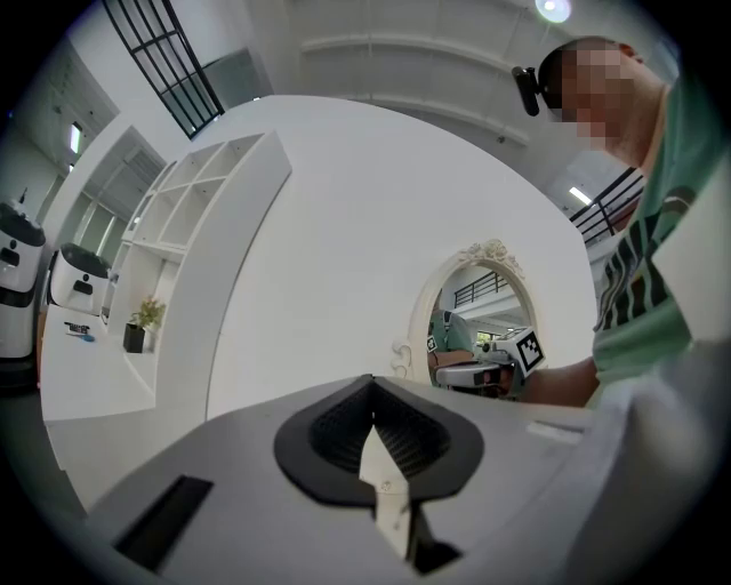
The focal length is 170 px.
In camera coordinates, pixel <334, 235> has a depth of 0.67m.
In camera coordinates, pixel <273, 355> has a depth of 0.55m.
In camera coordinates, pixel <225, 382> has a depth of 0.52m.
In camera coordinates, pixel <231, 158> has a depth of 0.64m.
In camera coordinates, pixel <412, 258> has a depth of 0.64m.
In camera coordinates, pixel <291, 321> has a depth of 0.58m.
